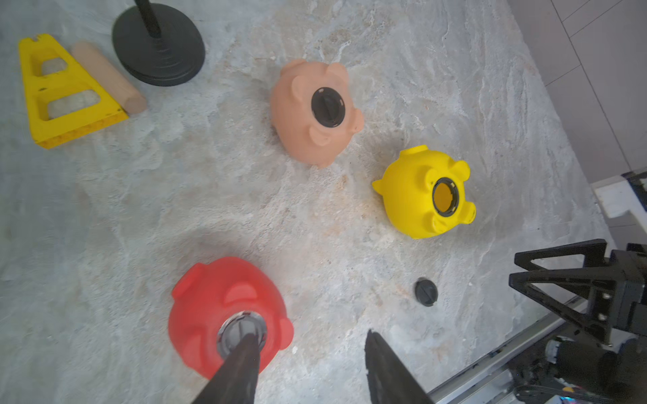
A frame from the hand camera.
Q1. In the robot's wrist image, does the tool tip move up or down to aim at the tan cylinder @ column 86, row 54?
A1. Shift up, then it points at the tan cylinder @ column 86, row 54.

Q2. Project the fingertip-to-tan cylinder @ column 86, row 54 vector onto the approach axis: how long is it?
A2. Looks like 0.265 m.

